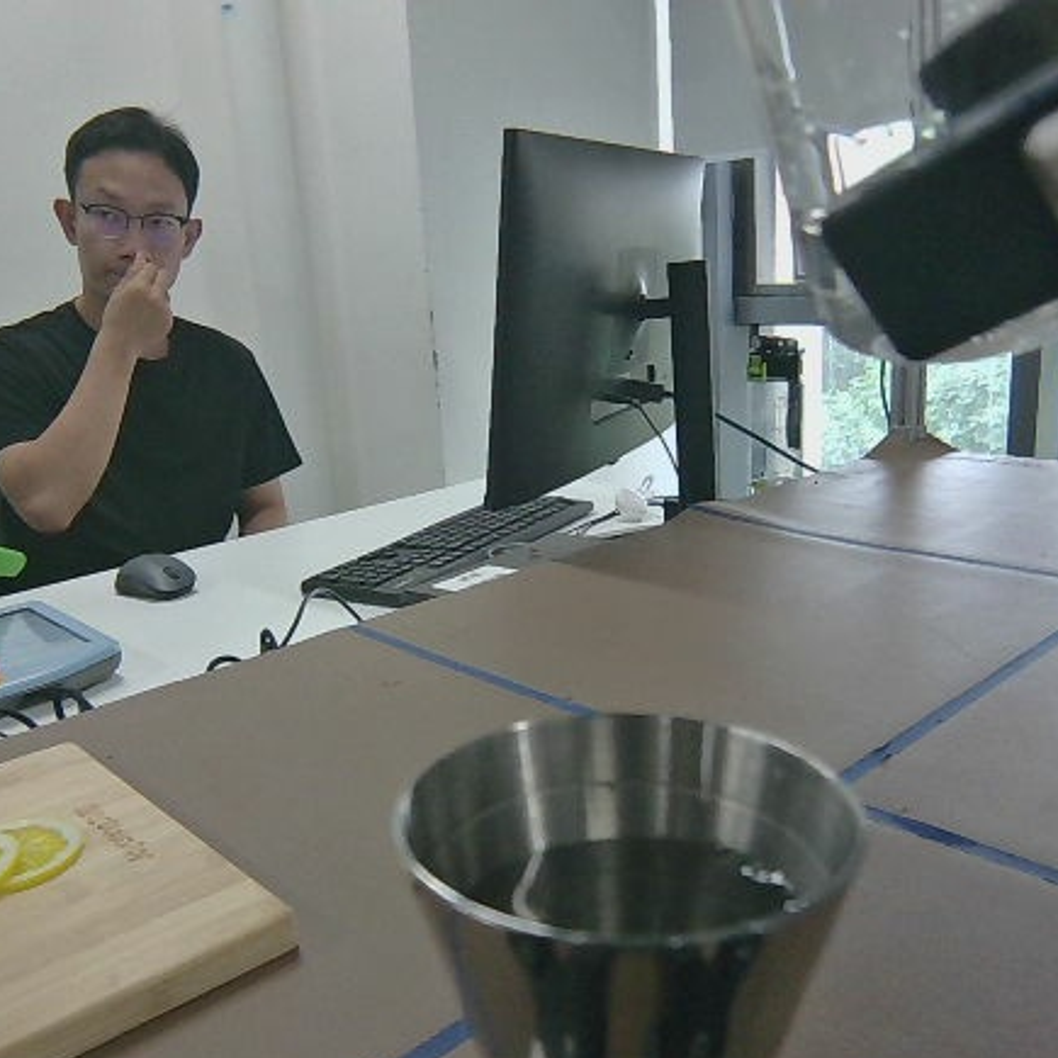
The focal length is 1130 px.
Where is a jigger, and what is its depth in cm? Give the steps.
Pixel: (631, 947)
Endpoints: (441, 938), (828, 938)
Size in pixels = 828 - 441 = 387 px
True size: about 4.1 cm
Distance = focal length * true size / size in pixels = 1130 * 4.1 / 387 = 12.0 cm
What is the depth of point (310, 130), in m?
2.474
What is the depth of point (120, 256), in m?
1.611
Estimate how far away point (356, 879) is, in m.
0.499
